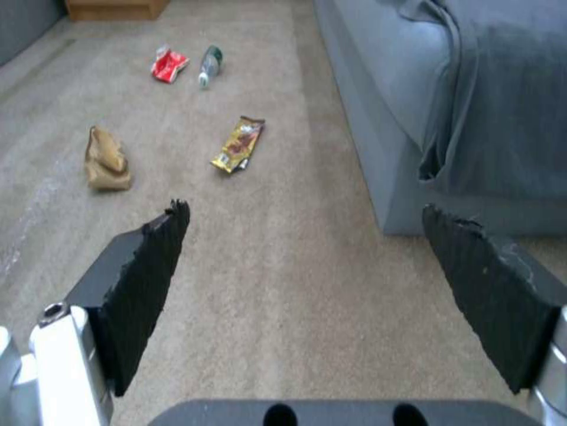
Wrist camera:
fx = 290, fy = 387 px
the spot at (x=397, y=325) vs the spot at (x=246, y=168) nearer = the spot at (x=397, y=325)
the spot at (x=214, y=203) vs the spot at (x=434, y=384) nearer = the spot at (x=434, y=384)
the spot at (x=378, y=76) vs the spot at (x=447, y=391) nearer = the spot at (x=447, y=391)
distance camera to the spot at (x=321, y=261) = 0.544 m
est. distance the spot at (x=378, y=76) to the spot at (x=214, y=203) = 0.382 m
